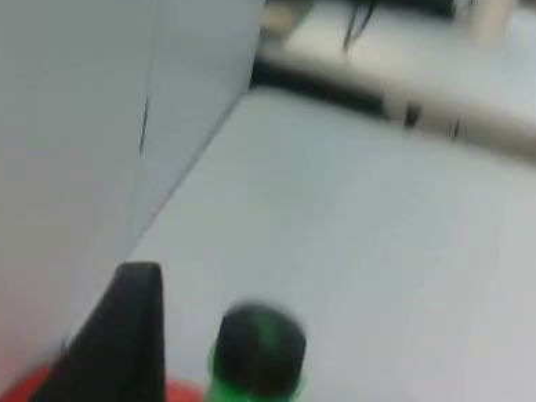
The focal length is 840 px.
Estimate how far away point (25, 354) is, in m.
0.536
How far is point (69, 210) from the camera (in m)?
0.548
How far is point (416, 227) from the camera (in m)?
0.792
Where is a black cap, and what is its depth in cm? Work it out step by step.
Position in the image: (261, 343)
Opposite edges: (215, 343), (302, 358)
Size in pixels = sqrt((302 - 215)^2 + (358 - 343)^2) = 88 px
Physical size: about 2.9 cm
Depth = focal length * physical size / size in pixels = 840 * 2.9 / 88 = 27.7 cm
